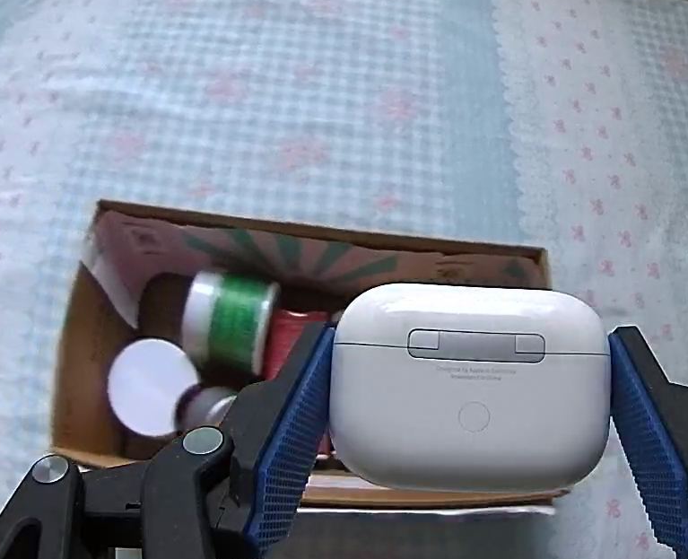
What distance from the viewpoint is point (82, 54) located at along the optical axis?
537 mm

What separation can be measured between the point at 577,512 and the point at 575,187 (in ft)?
0.97

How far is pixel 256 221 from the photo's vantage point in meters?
0.36

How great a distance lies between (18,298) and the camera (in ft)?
1.42

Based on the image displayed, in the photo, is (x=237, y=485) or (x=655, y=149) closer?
(x=237, y=485)

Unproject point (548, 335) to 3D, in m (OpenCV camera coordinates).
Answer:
(0.042, 0.012, 0.110)

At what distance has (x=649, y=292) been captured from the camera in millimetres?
445

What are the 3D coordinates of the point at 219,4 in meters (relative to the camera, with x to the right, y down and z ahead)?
(-0.156, -0.301, 0.564)

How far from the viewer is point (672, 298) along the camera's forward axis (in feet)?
1.45

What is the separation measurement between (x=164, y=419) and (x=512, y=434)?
12.15 inches

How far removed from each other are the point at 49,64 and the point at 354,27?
13.99 inches

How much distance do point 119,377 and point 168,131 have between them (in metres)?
0.24

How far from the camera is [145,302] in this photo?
431 millimetres

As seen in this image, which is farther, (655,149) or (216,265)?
(655,149)

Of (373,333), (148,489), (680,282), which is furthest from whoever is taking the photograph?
(680,282)

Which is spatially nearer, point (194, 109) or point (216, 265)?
point (216, 265)

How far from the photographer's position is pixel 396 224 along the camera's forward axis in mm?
465

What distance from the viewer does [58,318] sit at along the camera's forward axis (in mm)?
430

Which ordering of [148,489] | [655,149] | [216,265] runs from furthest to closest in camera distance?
[655,149]
[216,265]
[148,489]

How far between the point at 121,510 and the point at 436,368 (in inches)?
2.66

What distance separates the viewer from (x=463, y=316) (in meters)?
0.11

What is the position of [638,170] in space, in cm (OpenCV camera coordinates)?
(29.4, -10.6, 49.2)

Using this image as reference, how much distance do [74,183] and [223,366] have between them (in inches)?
9.57
